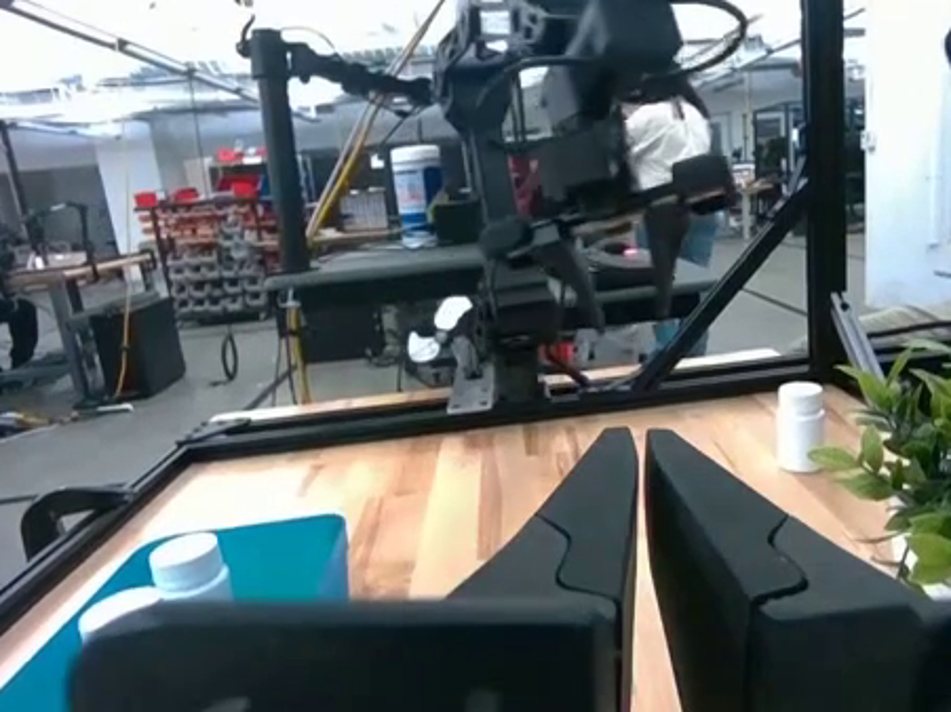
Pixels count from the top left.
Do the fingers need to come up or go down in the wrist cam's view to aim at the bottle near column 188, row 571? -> down
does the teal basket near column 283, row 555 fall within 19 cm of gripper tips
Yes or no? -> no
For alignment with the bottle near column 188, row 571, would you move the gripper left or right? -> left
